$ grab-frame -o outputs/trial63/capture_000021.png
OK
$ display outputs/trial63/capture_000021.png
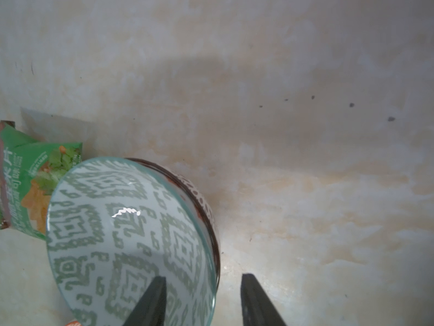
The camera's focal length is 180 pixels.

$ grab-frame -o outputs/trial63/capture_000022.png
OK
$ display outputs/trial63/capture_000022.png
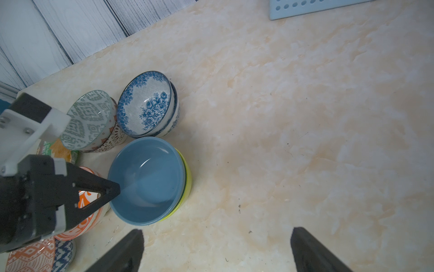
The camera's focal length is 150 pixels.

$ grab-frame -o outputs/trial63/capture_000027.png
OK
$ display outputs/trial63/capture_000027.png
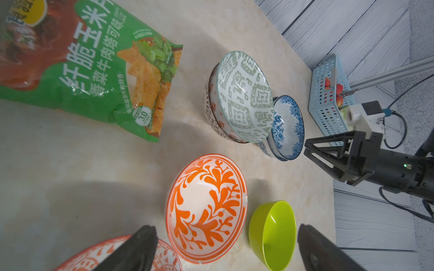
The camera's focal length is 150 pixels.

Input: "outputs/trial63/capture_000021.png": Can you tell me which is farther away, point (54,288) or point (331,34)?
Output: Point (54,288)
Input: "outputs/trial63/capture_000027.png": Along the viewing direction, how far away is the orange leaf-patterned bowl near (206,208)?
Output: 8.6 in
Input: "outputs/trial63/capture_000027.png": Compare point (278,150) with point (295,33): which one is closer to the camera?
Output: Point (278,150)
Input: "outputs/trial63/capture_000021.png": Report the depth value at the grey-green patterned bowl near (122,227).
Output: 5.0 in
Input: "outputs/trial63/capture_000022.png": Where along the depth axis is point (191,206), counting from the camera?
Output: 10.1 in
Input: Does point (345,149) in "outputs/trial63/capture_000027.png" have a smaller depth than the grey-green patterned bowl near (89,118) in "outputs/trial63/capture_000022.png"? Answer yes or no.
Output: Yes
